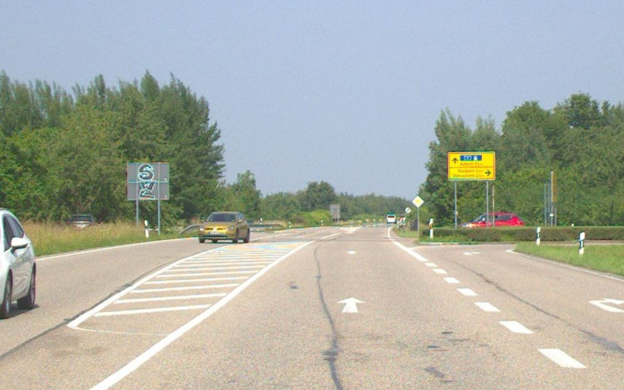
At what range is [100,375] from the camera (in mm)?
19557

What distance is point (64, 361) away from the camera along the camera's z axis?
836 inches

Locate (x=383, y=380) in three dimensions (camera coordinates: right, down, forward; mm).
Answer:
(626, 1619, 18951)

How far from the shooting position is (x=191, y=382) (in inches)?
739

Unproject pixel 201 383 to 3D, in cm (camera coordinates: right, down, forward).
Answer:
(-96, 163, 1880)

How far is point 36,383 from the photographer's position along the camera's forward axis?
60.9ft

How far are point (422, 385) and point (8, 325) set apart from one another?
392 inches

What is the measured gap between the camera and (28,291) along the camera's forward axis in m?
29.7

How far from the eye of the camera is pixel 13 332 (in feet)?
83.6

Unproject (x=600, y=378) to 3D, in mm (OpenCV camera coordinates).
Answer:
(2573, 1631, 19236)

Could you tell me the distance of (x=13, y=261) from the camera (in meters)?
29.6

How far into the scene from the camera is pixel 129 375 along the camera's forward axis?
19.4 meters

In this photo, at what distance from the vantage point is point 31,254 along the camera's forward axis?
30.2 meters
